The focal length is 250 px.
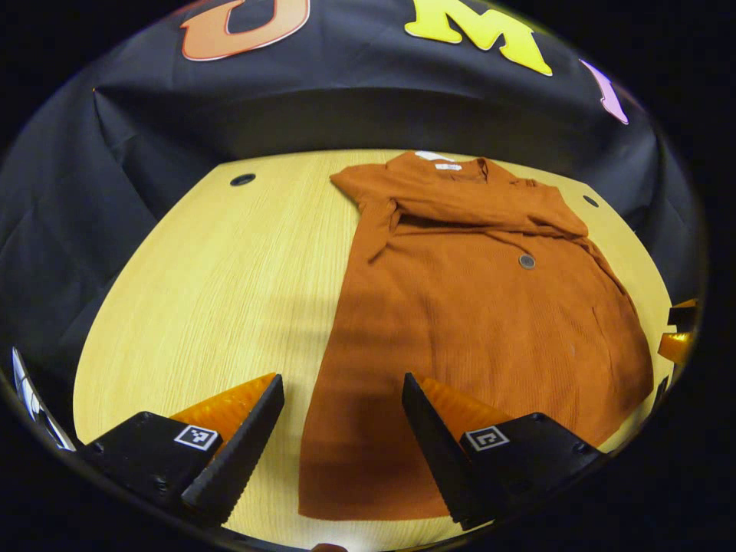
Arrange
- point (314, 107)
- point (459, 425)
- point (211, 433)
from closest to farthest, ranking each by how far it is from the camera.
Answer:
point (211, 433) < point (459, 425) < point (314, 107)

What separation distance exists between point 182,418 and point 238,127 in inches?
20.34

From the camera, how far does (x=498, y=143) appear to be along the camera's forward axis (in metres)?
0.397

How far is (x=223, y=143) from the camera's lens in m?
0.377

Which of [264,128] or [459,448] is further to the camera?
[264,128]

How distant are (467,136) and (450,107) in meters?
0.085

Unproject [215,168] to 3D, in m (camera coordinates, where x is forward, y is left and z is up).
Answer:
(0.453, 0.358, 0.300)

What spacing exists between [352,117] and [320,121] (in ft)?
0.190

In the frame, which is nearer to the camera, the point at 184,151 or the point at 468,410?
the point at 468,410

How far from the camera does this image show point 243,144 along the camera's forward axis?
39.0 centimetres

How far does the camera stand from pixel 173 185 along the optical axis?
0.443 metres

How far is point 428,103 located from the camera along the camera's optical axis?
32.1cm

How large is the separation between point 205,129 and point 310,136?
228mm

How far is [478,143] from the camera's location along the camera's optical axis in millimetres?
405

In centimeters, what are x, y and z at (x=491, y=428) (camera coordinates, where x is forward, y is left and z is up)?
(6.6, -4.9, -6.4)

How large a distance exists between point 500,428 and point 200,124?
0.610m

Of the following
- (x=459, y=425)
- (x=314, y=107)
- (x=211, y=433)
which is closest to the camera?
(x=211, y=433)

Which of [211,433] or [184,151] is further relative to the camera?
[184,151]

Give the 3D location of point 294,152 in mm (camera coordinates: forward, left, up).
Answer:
(436, 147, 294)

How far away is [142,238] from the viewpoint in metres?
0.444

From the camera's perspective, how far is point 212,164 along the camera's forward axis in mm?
423

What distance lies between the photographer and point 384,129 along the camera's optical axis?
0.385 m

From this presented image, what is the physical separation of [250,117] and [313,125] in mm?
125
